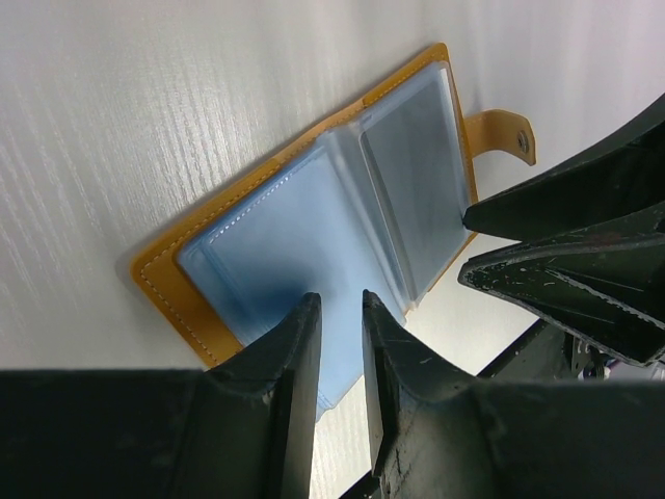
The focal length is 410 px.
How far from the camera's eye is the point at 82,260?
0.11 m

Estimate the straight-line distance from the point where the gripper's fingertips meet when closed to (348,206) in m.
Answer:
0.04

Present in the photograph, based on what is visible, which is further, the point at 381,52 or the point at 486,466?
the point at 381,52

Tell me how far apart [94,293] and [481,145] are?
0.18 m

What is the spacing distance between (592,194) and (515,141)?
0.04m

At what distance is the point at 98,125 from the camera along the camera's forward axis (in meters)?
0.10

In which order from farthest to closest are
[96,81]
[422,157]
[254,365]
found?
[422,157] > [96,81] > [254,365]

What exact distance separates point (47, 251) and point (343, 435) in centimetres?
15.0

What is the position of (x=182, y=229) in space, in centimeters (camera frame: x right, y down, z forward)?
(-4.7, -0.6, 12.2)

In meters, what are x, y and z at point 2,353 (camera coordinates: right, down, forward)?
(-0.085, 0.026, 0.101)

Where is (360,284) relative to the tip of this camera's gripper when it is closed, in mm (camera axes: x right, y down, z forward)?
(8, -5, 20)

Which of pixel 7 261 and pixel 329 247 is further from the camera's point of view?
pixel 329 247

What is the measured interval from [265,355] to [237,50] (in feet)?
0.30

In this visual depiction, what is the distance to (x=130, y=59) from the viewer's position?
10.6 centimetres

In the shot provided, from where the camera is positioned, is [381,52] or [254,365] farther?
[381,52]

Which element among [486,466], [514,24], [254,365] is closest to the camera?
[486,466]

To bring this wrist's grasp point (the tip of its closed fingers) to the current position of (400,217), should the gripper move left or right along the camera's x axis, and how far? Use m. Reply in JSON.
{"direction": "right", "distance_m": 0.026}

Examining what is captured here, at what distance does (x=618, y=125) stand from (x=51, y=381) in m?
0.43

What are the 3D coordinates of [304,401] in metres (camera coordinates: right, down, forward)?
(-0.007, 0.031, 0.083)

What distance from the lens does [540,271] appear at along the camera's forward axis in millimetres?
164

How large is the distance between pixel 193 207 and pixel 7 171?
1.79 inches

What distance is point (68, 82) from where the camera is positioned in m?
0.10

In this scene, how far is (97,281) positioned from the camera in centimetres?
11.2

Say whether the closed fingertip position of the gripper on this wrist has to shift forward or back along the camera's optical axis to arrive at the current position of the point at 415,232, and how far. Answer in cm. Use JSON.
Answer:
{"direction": "forward", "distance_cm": 3.3}

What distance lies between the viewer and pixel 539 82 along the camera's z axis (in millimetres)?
245

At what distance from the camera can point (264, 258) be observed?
137 millimetres

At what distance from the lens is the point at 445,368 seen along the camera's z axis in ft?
0.26
